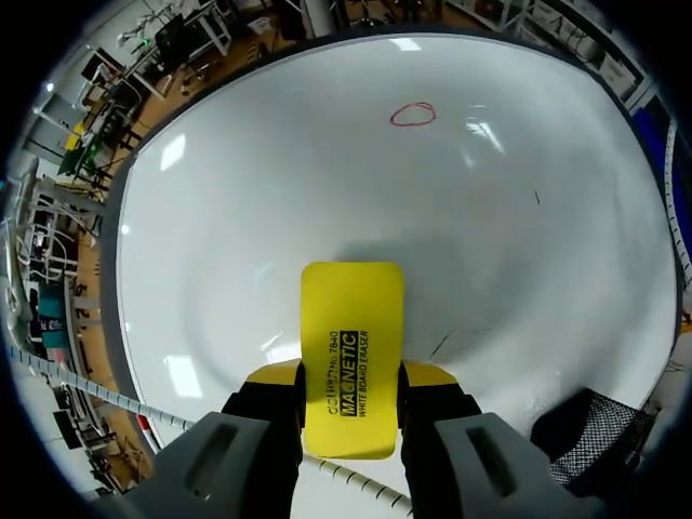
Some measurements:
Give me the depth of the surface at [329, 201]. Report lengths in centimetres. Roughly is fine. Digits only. 14
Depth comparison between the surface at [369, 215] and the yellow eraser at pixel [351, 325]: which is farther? surface at [369, 215]
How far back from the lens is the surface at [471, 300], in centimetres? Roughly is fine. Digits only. 12
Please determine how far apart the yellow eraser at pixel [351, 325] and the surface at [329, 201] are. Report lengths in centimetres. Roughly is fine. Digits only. 8
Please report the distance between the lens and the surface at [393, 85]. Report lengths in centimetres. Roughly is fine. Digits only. 15
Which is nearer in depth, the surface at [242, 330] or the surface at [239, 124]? surface at [242, 330]
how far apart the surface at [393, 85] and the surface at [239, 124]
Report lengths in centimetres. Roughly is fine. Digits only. 14
